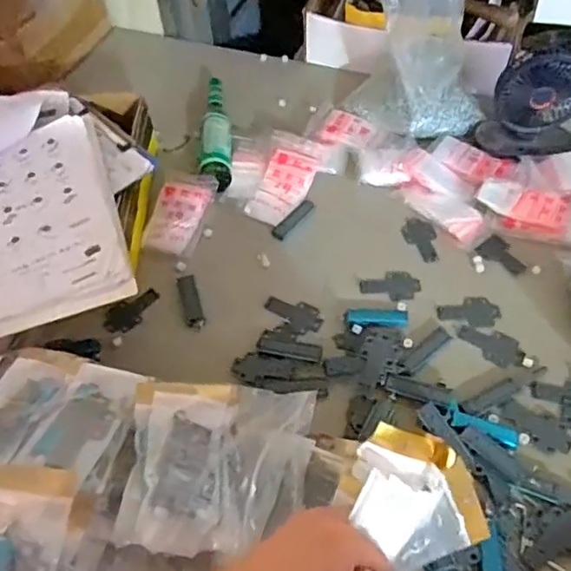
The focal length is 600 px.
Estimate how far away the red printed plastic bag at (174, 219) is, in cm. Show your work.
Opposite edges: (194, 175), (164, 253)
Actual span ≈ 11.9 cm
Apparent span = √((194 − 164)² + (253 − 175)²) = 84 px
Distance from the camera = focal length × actual span / apparent span = 600 × 11.9 / 84 = 85.0 cm
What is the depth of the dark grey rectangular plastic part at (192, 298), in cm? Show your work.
Opposite edges: (183, 275), (197, 329)
Actual span ≈ 7.1 cm
Apparent span = √((197 − 183)² + (329 − 275)²) = 56 px
Distance from the camera = focal length × actual span / apparent span = 600 × 7.1 / 56 = 76.1 cm
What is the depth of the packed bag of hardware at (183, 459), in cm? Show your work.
Opposite edges: (193, 383), (164, 554)
Actual span ≈ 14.8 cm
Apparent span = √((193 − 164)² + (554 − 383)²) = 173 px
Distance from the camera = focal length × actual span / apparent span = 600 × 14.8 / 173 = 51.3 cm
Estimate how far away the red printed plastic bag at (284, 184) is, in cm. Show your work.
Opposite edges: (301, 136), (266, 224)
Actual span ≈ 13.9 cm
Apparent span = √((301 − 266)² + (224 − 136)²) = 95 px
Distance from the camera = focal length × actual span / apparent span = 600 × 13.9 / 95 = 87.8 cm
